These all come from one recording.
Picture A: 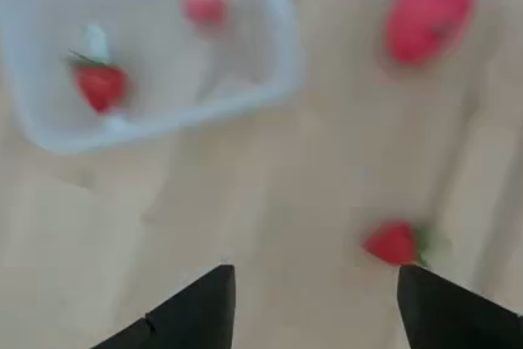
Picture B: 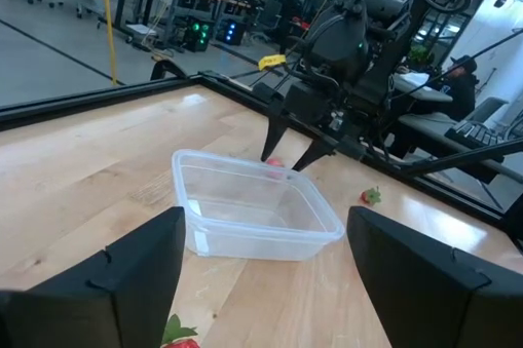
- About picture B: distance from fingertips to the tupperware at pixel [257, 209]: 30.5 cm
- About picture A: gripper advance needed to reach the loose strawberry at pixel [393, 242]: 16.4 cm
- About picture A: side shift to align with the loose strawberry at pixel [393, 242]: 6.6 cm right
